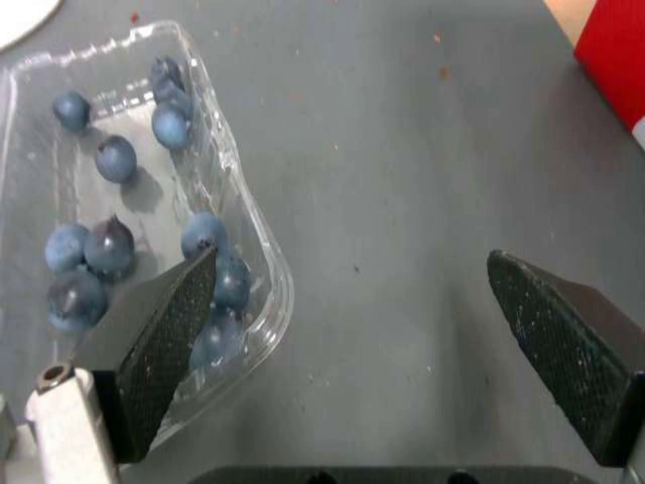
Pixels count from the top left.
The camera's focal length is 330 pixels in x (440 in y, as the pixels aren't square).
So how far away from us is the surface at 531,284 in this picture? Report lengths in centimeters. Digits only.
=> 9.3
Along the viewing direction, how far away is the surface at 103,78? Report lengths in centimeters. Digits only.
=> 24.2
Looking from the camera, how much further away is the surface at 400,87 than the surface at 133,322? Report lengths in centimeters. Digits only.
=> 14.1
what is distance of the surface at 613,60 to the camera
Report lengths in centimeters. Digits only.
=> 19.1
What's the depth of the surface at 225,45 in this frame? Report lengths in centimeters. Digits only.
=> 25.9
